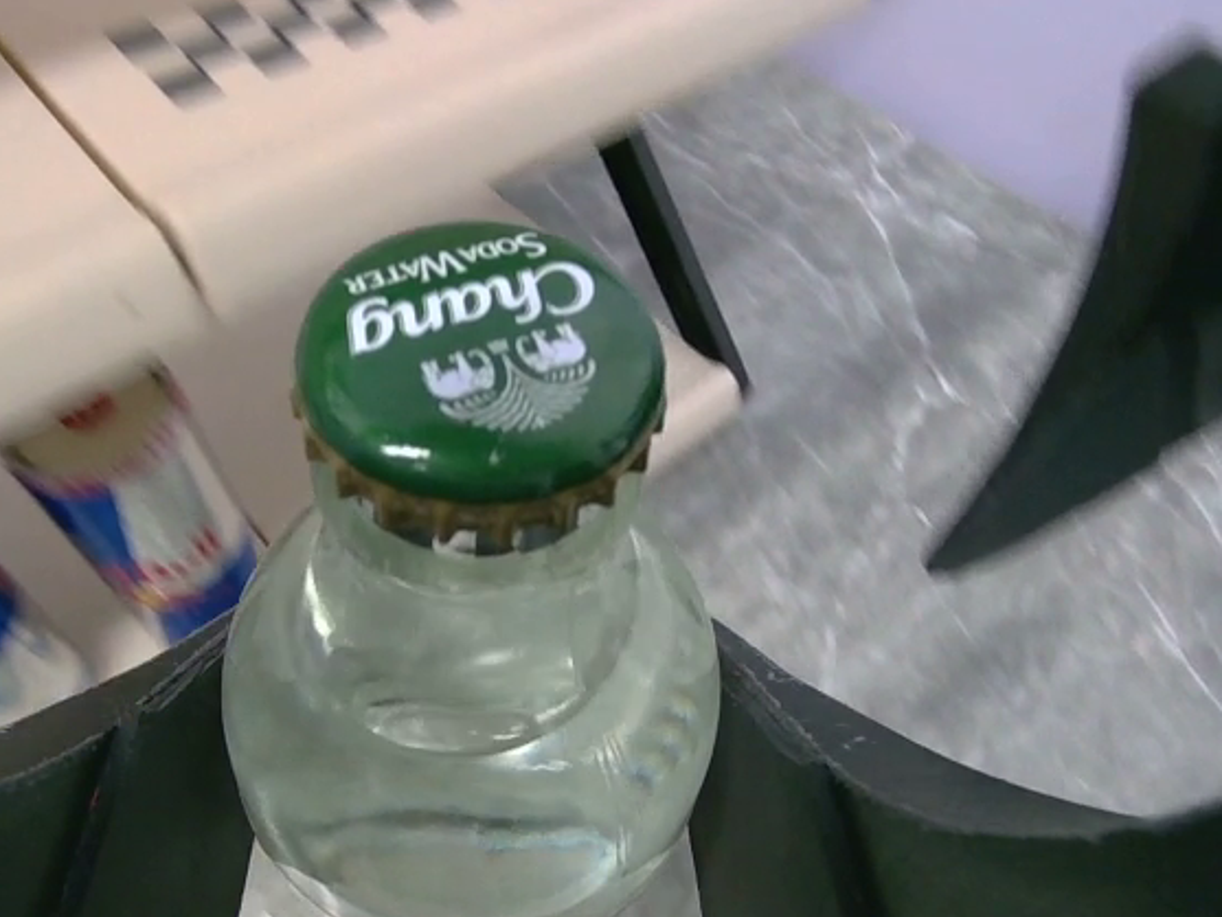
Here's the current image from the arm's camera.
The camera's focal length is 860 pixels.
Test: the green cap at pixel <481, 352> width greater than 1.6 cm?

Yes

